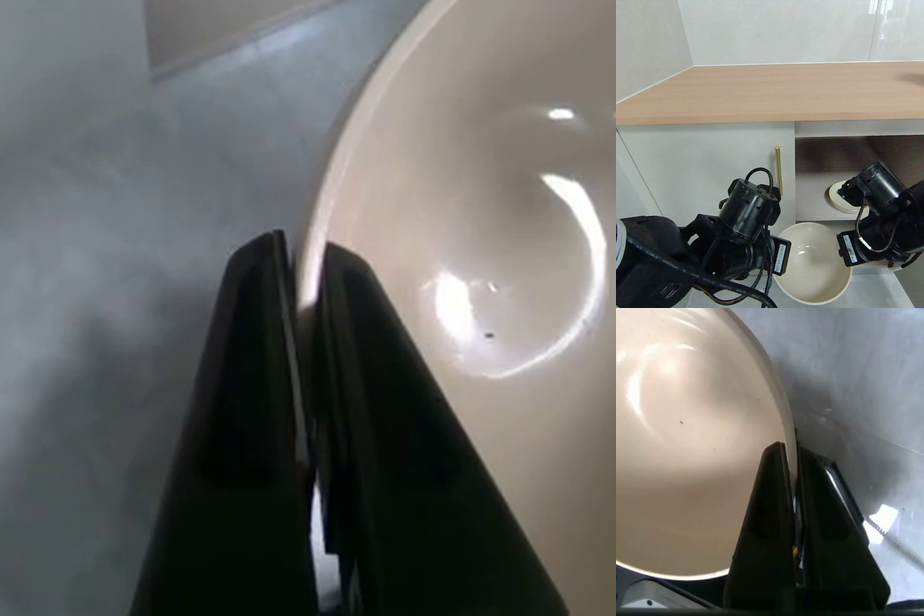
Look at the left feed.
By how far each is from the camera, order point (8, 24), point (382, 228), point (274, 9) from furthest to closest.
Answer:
point (274, 9) → point (8, 24) → point (382, 228)

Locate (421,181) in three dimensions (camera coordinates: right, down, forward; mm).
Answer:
(22, -26, 152)

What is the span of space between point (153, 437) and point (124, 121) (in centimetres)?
28.7

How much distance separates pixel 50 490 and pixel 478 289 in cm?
57.2

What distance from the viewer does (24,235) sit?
2.092 ft

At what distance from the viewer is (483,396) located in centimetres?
17.0

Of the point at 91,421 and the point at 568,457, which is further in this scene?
the point at 91,421

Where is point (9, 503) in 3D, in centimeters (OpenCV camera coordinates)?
(-26.5, 17.3, 63.5)

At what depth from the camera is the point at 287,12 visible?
551 mm

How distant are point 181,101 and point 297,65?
4.47 inches

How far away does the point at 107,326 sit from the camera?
25.76 inches

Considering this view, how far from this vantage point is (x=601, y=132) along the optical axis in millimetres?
164

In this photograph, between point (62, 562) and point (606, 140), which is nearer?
point (606, 140)

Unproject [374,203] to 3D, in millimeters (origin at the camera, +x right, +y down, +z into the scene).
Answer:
(12, -20, 142)

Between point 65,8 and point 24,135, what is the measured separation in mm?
171

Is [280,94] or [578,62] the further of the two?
[280,94]

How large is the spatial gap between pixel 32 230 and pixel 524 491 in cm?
56.6

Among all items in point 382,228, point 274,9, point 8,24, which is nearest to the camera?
point 382,228

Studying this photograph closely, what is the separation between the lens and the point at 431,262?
0.532ft

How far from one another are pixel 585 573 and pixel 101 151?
0.582 metres

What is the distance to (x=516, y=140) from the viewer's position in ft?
0.527

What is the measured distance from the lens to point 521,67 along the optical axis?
147 mm

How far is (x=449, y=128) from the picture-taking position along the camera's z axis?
14.8 cm
